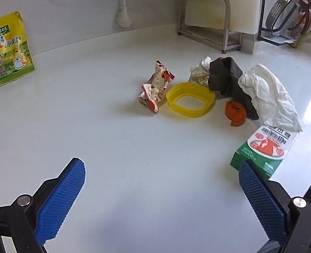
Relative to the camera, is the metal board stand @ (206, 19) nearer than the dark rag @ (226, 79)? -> no
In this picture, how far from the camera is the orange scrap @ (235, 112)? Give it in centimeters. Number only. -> 26.5
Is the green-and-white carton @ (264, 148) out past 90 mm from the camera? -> yes
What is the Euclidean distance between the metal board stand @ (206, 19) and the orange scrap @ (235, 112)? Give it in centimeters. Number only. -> 37.5
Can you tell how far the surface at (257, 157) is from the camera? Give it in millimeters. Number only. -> 193
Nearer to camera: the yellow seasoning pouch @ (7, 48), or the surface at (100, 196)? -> surface at (100, 196)
